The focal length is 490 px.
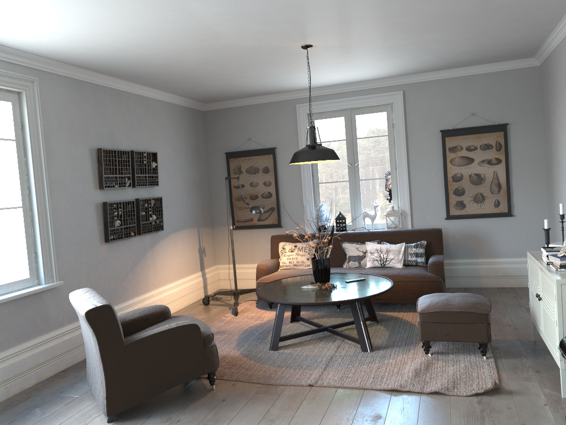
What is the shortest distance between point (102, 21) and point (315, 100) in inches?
143

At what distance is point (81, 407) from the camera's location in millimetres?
3518

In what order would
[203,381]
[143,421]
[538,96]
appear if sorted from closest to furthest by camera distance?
[143,421], [203,381], [538,96]

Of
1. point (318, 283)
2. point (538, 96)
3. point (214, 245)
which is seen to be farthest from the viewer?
point (214, 245)

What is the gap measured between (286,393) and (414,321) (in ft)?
6.36

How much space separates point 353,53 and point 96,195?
2952 millimetres

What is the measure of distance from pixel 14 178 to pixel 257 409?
285cm

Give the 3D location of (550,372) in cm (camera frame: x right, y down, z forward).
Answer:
(191, 116, 350)

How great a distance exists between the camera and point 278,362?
407 cm

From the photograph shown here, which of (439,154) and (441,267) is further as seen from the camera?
(439,154)

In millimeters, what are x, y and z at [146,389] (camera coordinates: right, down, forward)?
(-925, 1219, 3314)

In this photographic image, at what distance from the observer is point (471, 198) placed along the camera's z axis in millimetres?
6130

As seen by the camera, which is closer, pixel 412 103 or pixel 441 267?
pixel 441 267

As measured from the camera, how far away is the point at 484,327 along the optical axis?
12.3 ft

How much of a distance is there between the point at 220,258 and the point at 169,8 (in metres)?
4.50

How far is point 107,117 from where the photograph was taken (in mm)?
5156

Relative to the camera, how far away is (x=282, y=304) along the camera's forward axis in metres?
4.41

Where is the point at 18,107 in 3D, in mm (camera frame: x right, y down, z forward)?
(-2228, -860, 4129)

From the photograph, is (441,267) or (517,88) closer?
(441,267)

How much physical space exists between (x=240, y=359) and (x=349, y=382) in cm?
107

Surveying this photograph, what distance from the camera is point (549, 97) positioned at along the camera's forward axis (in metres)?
5.45

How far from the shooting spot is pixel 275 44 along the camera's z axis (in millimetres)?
4417

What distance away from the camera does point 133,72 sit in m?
5.03
